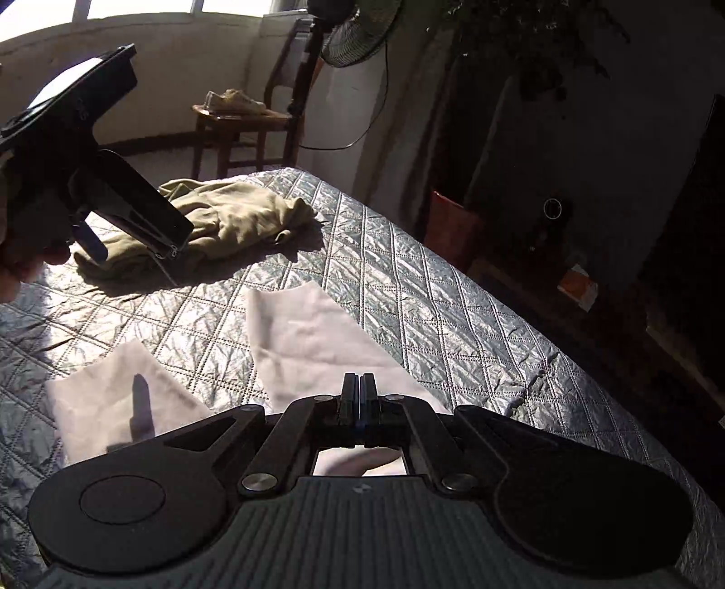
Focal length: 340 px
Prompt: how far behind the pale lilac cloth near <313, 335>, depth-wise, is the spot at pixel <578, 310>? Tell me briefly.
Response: 50.3 centimeters behind.

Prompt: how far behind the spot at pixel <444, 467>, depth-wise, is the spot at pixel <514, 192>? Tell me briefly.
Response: 95.4 centimeters behind.

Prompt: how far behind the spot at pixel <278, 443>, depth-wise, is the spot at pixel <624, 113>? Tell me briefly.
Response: 58.4 centimeters behind.

